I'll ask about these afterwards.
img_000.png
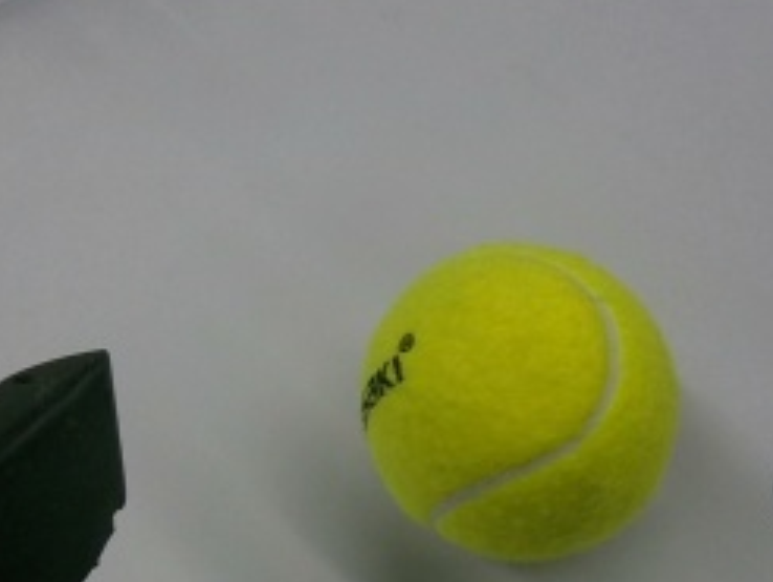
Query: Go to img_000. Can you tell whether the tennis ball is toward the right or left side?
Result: right
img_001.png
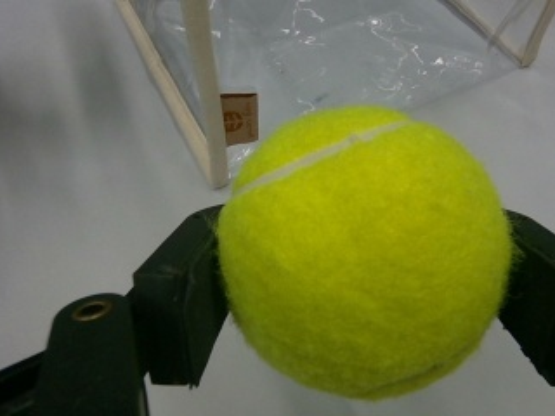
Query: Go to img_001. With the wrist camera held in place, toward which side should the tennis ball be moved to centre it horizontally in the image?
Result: left
